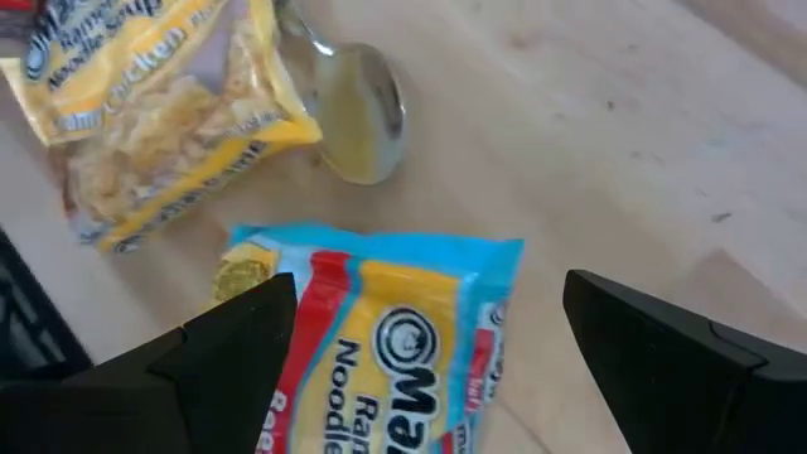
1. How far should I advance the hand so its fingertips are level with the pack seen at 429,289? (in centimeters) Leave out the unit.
1
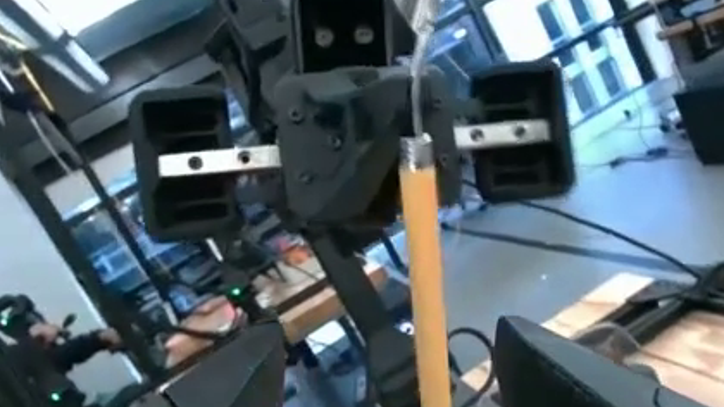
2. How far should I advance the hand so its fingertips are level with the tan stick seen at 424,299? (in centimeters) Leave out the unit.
7
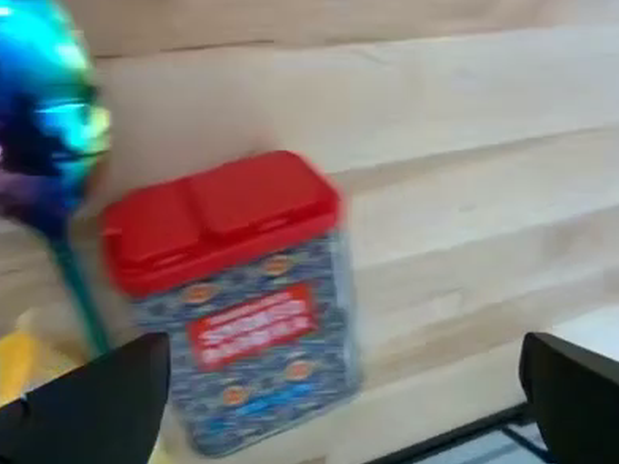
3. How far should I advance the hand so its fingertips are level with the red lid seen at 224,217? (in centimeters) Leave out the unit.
3
